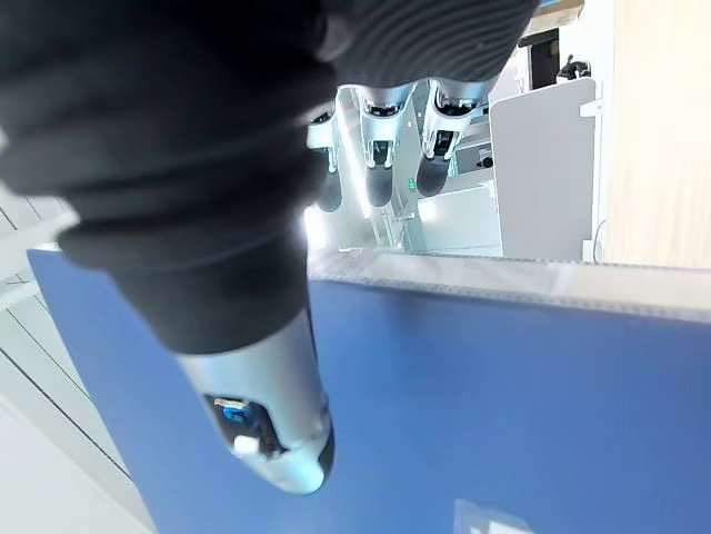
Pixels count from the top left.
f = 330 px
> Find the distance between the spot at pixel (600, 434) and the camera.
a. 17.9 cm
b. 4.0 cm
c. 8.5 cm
c
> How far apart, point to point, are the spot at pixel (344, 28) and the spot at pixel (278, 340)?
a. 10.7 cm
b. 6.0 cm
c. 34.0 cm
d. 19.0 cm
b
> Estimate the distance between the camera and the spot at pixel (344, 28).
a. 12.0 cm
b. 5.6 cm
b
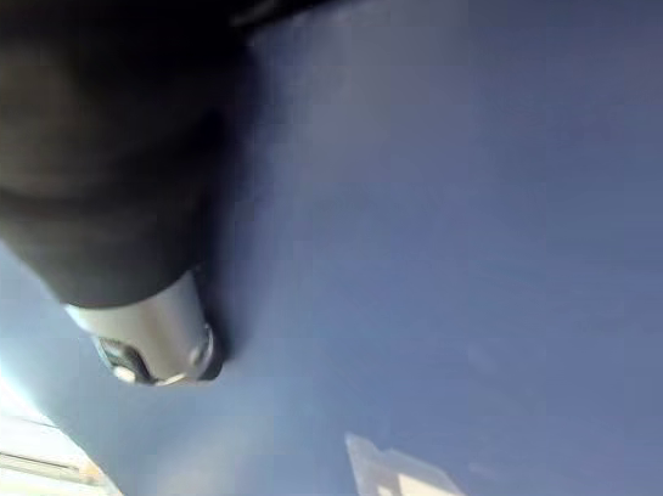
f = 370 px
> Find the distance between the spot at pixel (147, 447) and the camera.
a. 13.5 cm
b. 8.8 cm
a
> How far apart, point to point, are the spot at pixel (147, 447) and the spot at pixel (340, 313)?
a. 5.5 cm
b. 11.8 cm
b
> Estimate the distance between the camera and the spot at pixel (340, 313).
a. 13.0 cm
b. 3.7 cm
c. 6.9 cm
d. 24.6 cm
c
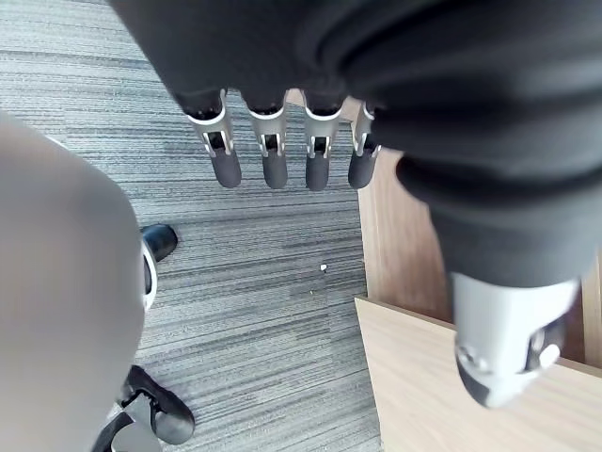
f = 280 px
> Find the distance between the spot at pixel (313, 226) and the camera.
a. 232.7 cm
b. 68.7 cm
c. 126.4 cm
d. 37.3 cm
b
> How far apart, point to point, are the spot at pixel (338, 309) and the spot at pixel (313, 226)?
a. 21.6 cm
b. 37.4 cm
a
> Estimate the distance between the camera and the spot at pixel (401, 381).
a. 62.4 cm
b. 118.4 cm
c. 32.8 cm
a
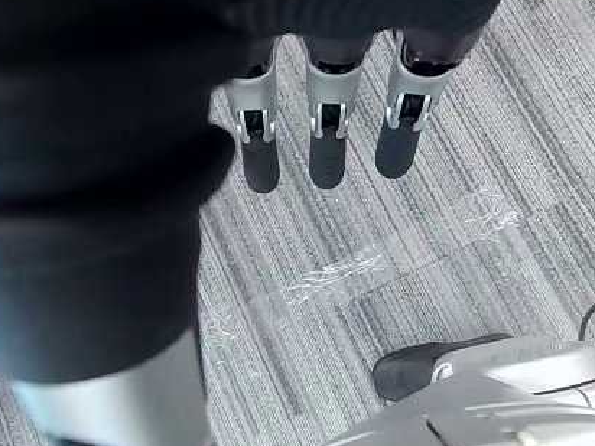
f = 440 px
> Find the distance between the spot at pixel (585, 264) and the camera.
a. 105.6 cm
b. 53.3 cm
b
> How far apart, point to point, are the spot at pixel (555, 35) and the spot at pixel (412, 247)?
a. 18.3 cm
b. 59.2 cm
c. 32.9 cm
c
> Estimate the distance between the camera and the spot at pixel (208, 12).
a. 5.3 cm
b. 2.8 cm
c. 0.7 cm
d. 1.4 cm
a
